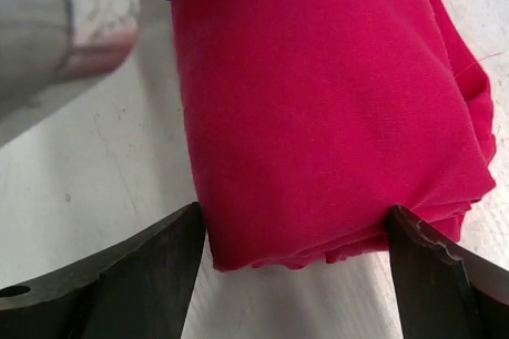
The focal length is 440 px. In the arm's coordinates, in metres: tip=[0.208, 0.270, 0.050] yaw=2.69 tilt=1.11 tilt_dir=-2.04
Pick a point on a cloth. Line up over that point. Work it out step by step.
Cloth: pixel (337, 100)
Where the gripper would land: (295, 216)
Offset right in the picture: about 0.012 m
Offset up in the picture: about 0.035 m
Picture right, in the arm's axes = (cos(yaw), sin(yaw)) = (cos(2.69), sin(2.69)) = (-0.900, 0.436)
Picture up, in the arm's axes = (-sin(yaw), cos(yaw)) = (-0.436, -0.900)
Move = offset right * picture right + offset up * picture up = 0.012 * (-0.900, 0.436) + 0.035 * (-0.436, -0.900) = (-0.026, -0.026) m
Target = tip + move = (0.208, 0.270) + (-0.026, -0.026) = (0.182, 0.244) m
Distance to move = sqrt((-0.026)^2 + (-0.026)^2) = 0.037 m
Already lined up (within 0.02 m)? 0.037 >= 0.02, so no
